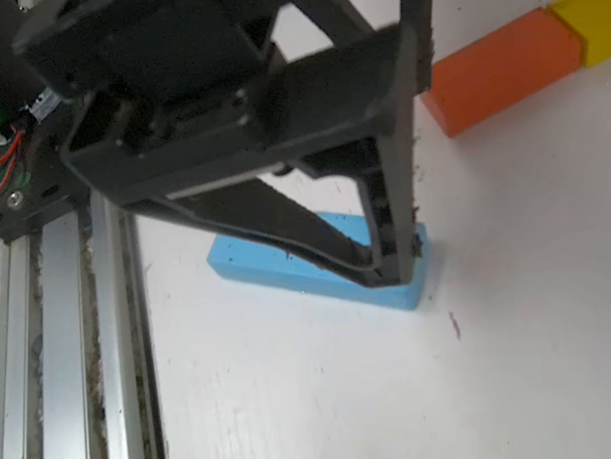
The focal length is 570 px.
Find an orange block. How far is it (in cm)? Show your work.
Location: (500, 82)
Edge pixels: (484, 37), (519, 101)
Apparent size = sqrt((519 - 484)^2 + (101 - 37)^2) = 73 px
True size ≈ 3.1 cm
Distance from the camera = focal length * true size / apparent size = 570 * 3.1 / 73 = 24.2 cm
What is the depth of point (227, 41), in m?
0.101
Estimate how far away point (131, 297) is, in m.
0.265
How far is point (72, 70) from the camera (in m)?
0.114
